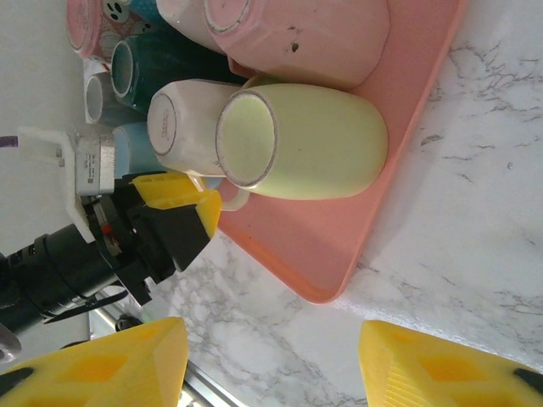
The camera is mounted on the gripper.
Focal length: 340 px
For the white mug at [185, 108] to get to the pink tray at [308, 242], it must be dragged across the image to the right.
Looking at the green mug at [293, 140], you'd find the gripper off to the left in this shot.
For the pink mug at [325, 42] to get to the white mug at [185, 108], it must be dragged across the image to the left.
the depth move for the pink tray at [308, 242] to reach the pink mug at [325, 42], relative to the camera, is closer
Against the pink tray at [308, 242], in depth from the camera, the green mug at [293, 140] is closer.
